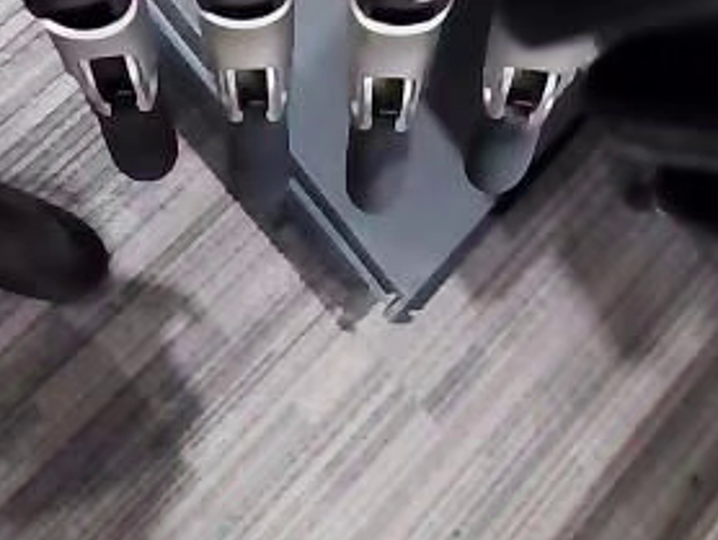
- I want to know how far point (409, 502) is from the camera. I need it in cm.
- roughly 68.8 cm
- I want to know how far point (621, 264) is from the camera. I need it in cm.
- roughly 79.6 cm
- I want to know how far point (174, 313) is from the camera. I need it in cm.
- roughly 60.7 cm
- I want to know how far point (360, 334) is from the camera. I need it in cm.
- roughly 67.3 cm
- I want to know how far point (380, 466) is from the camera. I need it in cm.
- roughly 67.8 cm
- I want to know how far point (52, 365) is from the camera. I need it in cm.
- roughly 56.6 cm
